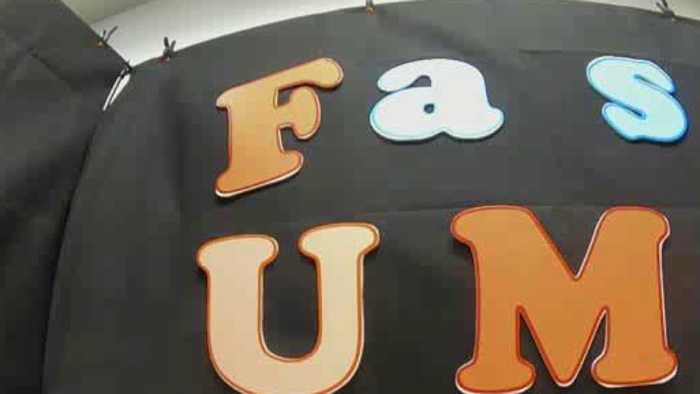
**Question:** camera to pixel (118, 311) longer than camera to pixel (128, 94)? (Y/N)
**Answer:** N

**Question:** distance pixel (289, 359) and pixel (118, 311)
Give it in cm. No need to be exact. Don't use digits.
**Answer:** thirty-three centimetres

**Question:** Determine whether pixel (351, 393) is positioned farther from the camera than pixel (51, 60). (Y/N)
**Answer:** N

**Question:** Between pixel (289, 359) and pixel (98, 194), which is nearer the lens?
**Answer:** pixel (289, 359)

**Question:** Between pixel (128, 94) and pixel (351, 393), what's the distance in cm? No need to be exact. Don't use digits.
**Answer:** eighty-nine centimetres

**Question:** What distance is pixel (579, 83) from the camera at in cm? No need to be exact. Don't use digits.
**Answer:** seventy-three centimetres

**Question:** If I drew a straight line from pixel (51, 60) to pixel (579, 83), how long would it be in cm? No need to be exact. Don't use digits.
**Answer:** one hundred eight centimetres

